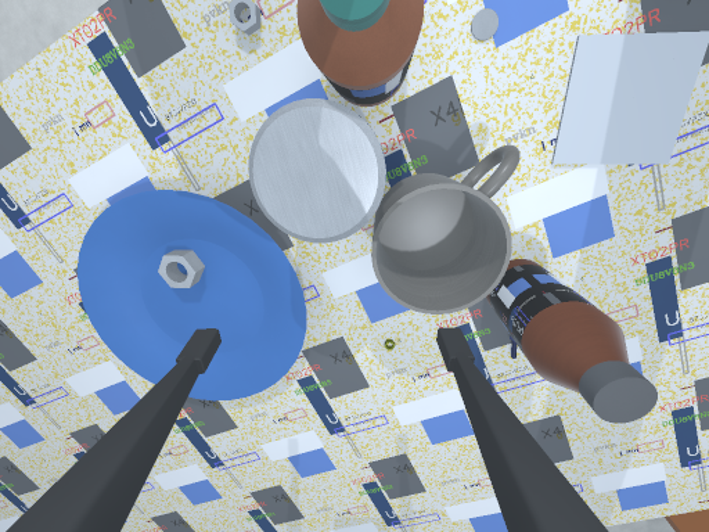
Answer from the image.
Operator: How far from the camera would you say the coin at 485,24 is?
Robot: 22.2cm
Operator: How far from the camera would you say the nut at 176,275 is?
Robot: 30.3cm
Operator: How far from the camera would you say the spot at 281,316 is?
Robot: 31.0cm
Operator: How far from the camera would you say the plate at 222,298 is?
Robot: 31.7cm
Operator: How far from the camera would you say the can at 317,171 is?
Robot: 16.2cm
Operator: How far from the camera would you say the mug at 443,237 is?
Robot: 27.6cm
